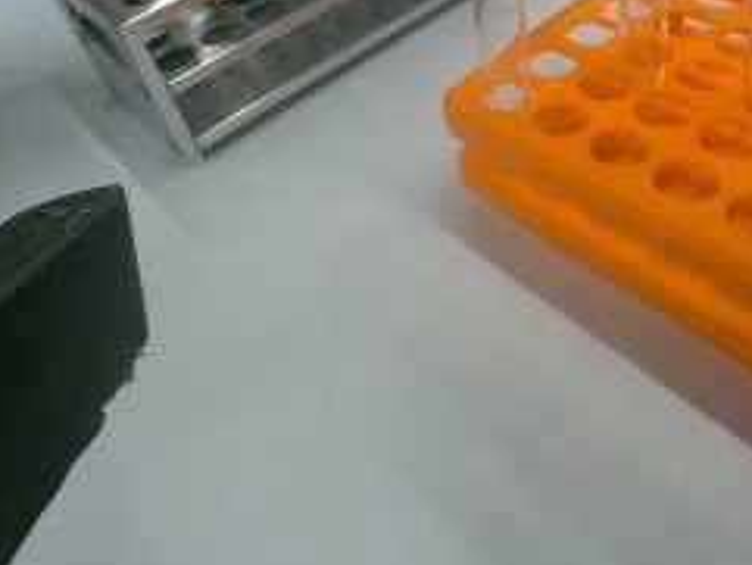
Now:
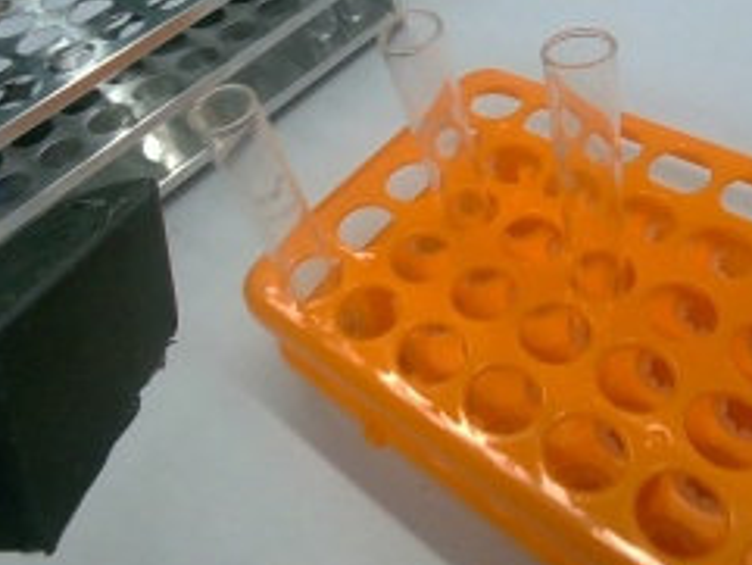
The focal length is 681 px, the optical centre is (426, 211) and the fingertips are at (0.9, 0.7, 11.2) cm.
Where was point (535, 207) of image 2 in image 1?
[708, 55]
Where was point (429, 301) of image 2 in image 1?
[614, 114]
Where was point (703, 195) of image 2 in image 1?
out of view
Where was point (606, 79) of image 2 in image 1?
out of view
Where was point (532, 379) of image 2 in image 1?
[711, 168]
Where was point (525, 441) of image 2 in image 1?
[707, 206]
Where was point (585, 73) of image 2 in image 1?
out of view
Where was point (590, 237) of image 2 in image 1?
out of view
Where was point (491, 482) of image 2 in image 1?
[674, 239]
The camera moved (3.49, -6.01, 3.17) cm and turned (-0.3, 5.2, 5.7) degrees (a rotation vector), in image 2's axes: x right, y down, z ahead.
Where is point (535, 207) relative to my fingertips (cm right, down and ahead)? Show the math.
In image 1: (708, 55)
Lens distortion: small
With the camera's turn undone = (708, 55) rotated by (0.3, -5.2, -5.7) degrees = (622, 33)
Parallax in y = 33 - 207 = -174 px
Pixels from centre = 33 - 211 = -178 px
Depth = (focal length * move down - pixels from centre * move ahead) / parallax = (681 * (-6.01) - (-178) * 3.17) / (-174) = (-4092.81 - (-564.26)) / (-174) = -3528.55 / (-174) = 20.3 cm
Right of the camera = (x - centre x) * depth / focal length = (535 - 426) * 20.3 / 681 = 3.2 cm
Down from the camera = (y - centre y) * depth / focal length = (207 - 211) * 20.3 / 681 = -0.1 cm
From the fingertips = (right, down, depth) - fingertips = (3.2, -0.1, 20.3) - (0.9, 0.7, 11.2) = (2.3, -0.8, 9.1) cm
If I closed now, would that point be between the fingertips? no
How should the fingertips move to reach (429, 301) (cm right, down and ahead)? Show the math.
In image 1: (614, 114)
Lens distortion: small
With the camera's turn undone = (614, 114) rotated by (0.3, -5.2, -5.7) degrees = (539, 98)
Parallax in y = 98 - 301 = -203 px
Pixels from centre = 98 - 211 = -113 px
Depth = (focal length * move down - pixels from centre * move ahead) / parallax = (681 * (-6.01) - (-113) * 3.17) / (-203) = (-4092.81 - (-358.21)) / (-203) = -3734.6 / (-203) = 18.4 cm
Right of the camera = (x - centre x) * depth / focal length = (429 - 426) * 18.4 / 681 = 0.1 cm
Down from the camera = (y - centre y) * depth / focal length = (301 - 211) * 18.4 / 681 = 2.4 cm
From the fingertips = (right, down, depth) - fingertips = (0.1, 2.4, 18.4) - (0.9, 0.7, 11.2) = (-0.8, 1.7, 7.2) cm
If I closed now, would that point be between the fingertips? no
